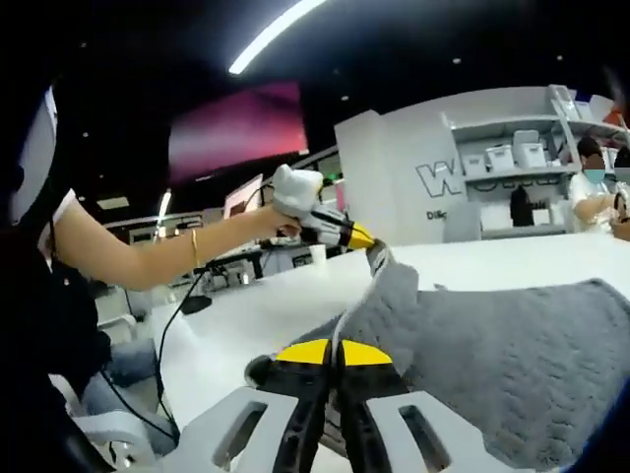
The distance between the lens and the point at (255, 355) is 24.1cm.
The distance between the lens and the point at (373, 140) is 271.7cm.
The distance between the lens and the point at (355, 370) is 7.8cm.
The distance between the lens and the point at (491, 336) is 16.1cm.
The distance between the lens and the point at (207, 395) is 15.0cm.
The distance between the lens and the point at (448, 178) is 231.8cm.
